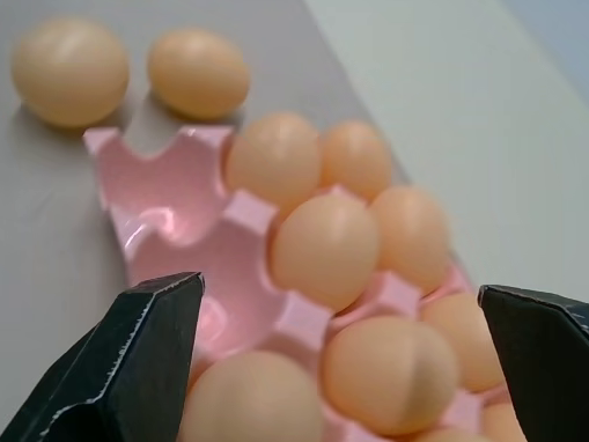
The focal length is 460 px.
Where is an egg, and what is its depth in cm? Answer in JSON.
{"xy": [197, 70], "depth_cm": 20.4}
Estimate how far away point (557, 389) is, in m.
0.075
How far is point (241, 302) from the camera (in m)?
0.160
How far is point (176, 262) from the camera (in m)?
0.157
